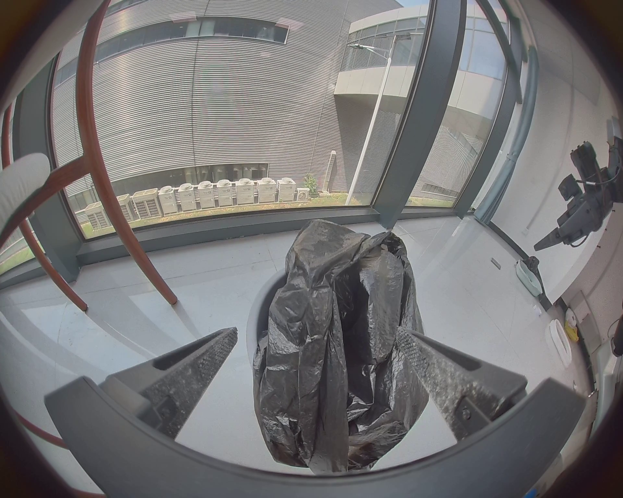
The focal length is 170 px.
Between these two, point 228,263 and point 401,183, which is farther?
point 401,183

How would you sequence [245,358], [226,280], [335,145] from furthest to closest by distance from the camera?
[335,145] → [226,280] → [245,358]

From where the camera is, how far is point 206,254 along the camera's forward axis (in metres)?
0.515

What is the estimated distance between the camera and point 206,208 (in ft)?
1.867

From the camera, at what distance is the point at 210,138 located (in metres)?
0.428

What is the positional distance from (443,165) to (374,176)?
0.749 meters

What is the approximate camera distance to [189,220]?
542 mm

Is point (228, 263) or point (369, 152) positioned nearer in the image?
point (228, 263)

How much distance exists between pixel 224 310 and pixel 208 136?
53.0 centimetres

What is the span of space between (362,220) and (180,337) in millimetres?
882

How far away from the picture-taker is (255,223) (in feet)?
2.007

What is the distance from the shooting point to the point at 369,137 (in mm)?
652

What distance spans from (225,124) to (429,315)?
36.78 inches

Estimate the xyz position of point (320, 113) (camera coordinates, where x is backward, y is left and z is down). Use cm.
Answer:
(-51.5, -3.4, -49.6)

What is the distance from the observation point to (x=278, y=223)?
65.6 cm

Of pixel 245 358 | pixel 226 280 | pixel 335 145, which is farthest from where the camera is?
pixel 335 145

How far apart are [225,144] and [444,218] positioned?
69.43 inches

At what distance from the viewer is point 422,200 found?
3.786 feet

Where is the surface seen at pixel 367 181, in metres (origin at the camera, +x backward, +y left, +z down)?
(-0.818, -0.292, -0.353)

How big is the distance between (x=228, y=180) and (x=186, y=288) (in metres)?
0.394

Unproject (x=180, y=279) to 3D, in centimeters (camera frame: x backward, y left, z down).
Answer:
(-41.9, 38.9, 9.1)

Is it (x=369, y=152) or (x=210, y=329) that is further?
(x=369, y=152)

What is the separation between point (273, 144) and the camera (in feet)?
1.752
